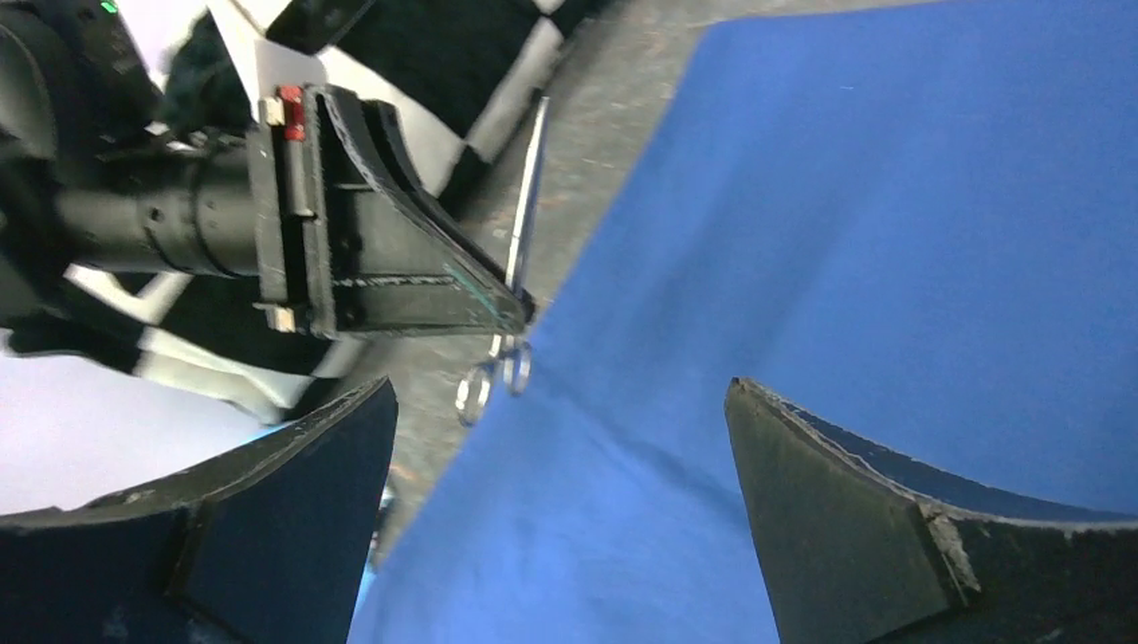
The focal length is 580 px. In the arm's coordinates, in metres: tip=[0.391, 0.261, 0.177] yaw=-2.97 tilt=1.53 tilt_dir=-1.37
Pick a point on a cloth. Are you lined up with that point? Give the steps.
Cloth: at (859, 248)
Where the gripper would land if lowered straight down: (803, 529)
Error right in the picture ≈ 0.061 m
Error up in the picture ≈ 0.124 m
Picture right, in the arm's axes = (cos(yaw), sin(yaw)) = (cos(-2.97), sin(-2.97)) = (-0.985, -0.171)
Picture up, in the arm's axes = (-sin(yaw), cos(yaw)) = (0.171, -0.985)
Move = error right * picture right + error up * picture up = 0.061 * (-0.985, -0.171) + 0.124 * (0.171, -0.985) = (-0.039, -0.133) m
Goal = tip + move = (0.391, 0.261) + (-0.039, -0.133) = (0.352, 0.128) m
Distance to move = sqrt((-0.039)^2 + (-0.133)^2) = 0.139 m
Lined up (within 0.02 m)? 0.139 >= 0.02, so no
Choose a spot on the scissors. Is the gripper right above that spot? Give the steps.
Scissors: at (511, 352)
Where the gripper would land if lowered straight down: (803, 529)
Error right in the picture ≈ -0.075 m
Error up in the picture ≈ 0.071 m
Picture right, in the arm's axes = (cos(yaw), sin(yaw)) = (cos(-2.97), sin(-2.97)) = (-0.985, -0.171)
Picture up, in the arm's axes = (-sin(yaw), cos(yaw)) = (0.171, -0.985)
Move = error right * picture right + error up * picture up = -0.075 * (-0.985, -0.171) + 0.071 * (0.171, -0.985) = (0.086, -0.057) m
Goal = tip + move = (0.391, 0.261) + (0.086, -0.057) = (0.477, 0.204) m
Distance to move = sqrt(0.086^2 + (-0.057)^2) = 0.103 m
Lined up (within 0.02 m)? 0.103 >= 0.02, so no
